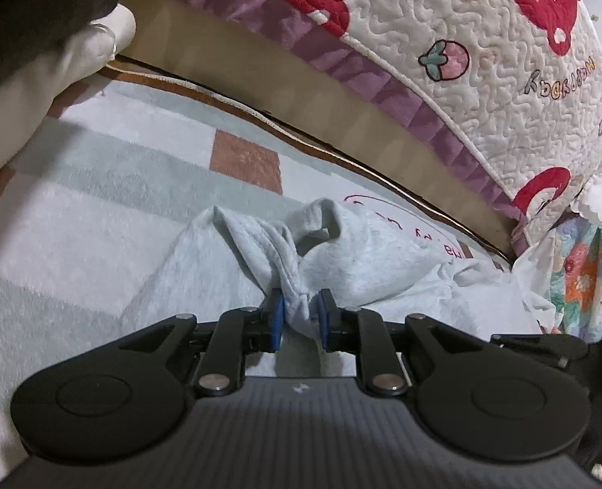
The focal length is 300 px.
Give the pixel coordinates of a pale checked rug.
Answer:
(97,172)

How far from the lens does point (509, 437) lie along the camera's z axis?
37mm

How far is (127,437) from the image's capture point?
0.132 ft

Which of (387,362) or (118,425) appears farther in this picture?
(387,362)

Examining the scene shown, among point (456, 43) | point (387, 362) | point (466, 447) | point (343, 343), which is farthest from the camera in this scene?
point (456, 43)

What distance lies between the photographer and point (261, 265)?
173mm

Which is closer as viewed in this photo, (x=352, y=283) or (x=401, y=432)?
(x=401, y=432)

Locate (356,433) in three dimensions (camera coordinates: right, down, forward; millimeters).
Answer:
(11, 37, 48)

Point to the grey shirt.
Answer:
(375, 259)

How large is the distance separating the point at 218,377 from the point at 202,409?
1.1cm

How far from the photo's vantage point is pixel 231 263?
0.578 ft

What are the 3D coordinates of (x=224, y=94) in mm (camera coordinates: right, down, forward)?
(-87, -169, 294)

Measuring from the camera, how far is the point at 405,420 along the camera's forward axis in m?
0.050

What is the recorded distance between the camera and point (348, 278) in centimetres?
17.5

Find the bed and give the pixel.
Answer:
[494,81]

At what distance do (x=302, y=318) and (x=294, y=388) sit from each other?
9.4 cm

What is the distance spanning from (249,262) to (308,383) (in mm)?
117

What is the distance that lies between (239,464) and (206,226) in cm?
15.8

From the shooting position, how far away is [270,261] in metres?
0.175

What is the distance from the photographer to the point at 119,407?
4.7cm
